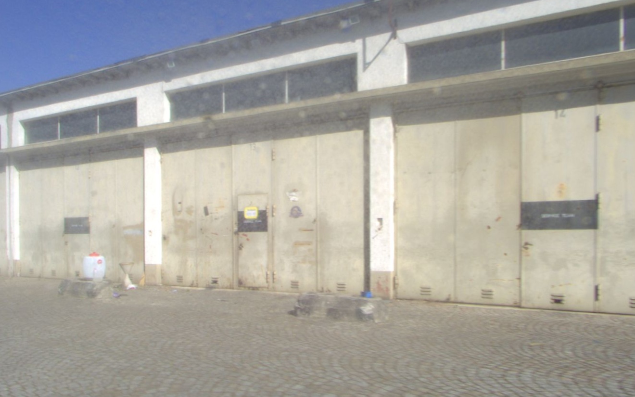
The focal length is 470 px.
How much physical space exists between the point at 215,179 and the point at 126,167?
3018 millimetres

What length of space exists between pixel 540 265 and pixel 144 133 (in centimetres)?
942

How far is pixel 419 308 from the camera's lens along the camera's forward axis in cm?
860

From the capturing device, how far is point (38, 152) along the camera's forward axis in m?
13.9

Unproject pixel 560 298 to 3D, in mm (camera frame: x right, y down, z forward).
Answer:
(4040, 1632, 8362)

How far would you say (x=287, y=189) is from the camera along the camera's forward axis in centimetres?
1049

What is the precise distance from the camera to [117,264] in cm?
1244

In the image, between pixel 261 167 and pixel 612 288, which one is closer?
pixel 612 288

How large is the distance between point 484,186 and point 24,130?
1350 cm

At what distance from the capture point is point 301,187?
10353 millimetres

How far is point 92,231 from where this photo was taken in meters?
12.9

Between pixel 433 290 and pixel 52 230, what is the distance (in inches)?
440

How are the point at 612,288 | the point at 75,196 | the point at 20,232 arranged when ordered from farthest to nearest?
the point at 20,232 > the point at 75,196 > the point at 612,288

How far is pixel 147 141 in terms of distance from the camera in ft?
39.4

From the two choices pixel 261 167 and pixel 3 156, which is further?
pixel 3 156

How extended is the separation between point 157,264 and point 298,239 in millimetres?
4053

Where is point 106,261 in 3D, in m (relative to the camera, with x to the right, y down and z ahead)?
(-4.84, 1.36, 10.28)

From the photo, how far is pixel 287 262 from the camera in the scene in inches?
410

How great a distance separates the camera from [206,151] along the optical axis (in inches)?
449

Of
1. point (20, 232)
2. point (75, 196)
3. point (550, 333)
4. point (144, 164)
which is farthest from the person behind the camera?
point (20, 232)

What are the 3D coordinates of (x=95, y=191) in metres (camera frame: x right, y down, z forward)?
(-6.34, -0.21, 12.91)

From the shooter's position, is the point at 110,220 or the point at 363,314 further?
the point at 110,220

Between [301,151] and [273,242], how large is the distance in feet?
6.73
